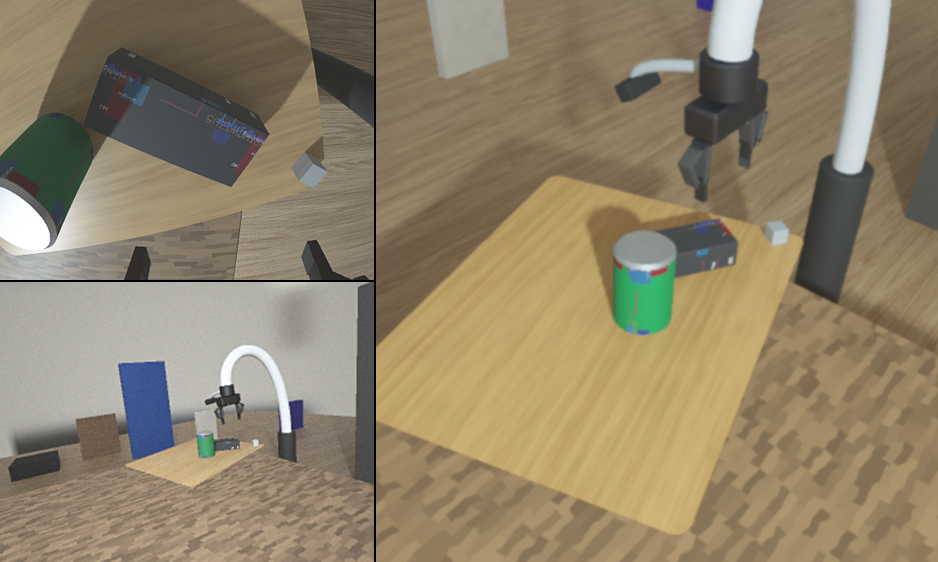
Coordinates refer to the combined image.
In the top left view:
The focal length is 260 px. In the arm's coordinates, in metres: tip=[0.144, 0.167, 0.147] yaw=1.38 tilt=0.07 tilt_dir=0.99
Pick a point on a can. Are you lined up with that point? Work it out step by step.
Can: at (36, 181)
Going straight down, the gripper lands at: (213, 165)
Offset right in the picture ≈ -0.123 m
Offset up in the picture ≈ 0.027 m (as if seen from straight overhead; perspective puts the point's pixel below the landing spot)
Picture right, in the arm's axes = (cos(yaw), sin(yaw)) = (cos(1.38), sin(1.38)) = (0.190, 0.982)
Picture up, in the arm's axes = (-sin(yaw), cos(yaw)) = (-0.982, 0.190)
Move = offset right * picture right + offset up * picture up = -0.123 * (0.190, 0.982) + 0.027 * (-0.982, 0.190) = (-0.050, -0.116) m
Target = tip + move = (0.144, 0.167) + (-0.050, -0.116) = (0.094, 0.051) m
Distance to move = sqrt((-0.050)^2 + (-0.116)^2) = 0.126 m
Lined up (within 0.02 m)? 0.126 >= 0.02, so no
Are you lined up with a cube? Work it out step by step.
Cube: at (309, 170)
Going straight down, the gripper lands at: (213, 165)
Offset right in the picture ≈ 0.099 m
Offset up in the picture ≈ -0.027 m
Picture right, in the arm's axes = (cos(yaw), sin(yaw)) = (cos(1.38), sin(1.38)) = (0.190, 0.982)
Picture up, in the arm's axes = (-sin(yaw), cos(yaw)) = (-0.982, 0.190)
Move = offset right * picture right + offset up * picture up = 0.099 * (0.190, 0.982) + (-0.027) * (-0.982, 0.190) = (0.045, 0.092) m
Target = tip + move = (0.144, 0.167) + (0.045, 0.092) = (0.189, 0.259) m
Distance to move = sqrt(0.045^2 + 0.092^2) = 0.102 m
Lined up (within 0.02 m)? 0.102 >= 0.02, so no
